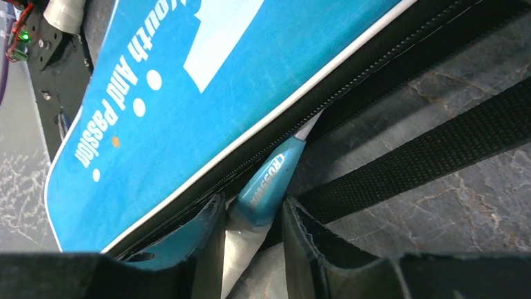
If a printed copy of the photo were rotated by 180 degrees once, where would the black strap located at (507, 120) be, left or right?
left
Tapping the black strap located at (507, 120) on its right edge sends it which way, toward the centre or away from the centre of the image?
toward the centre
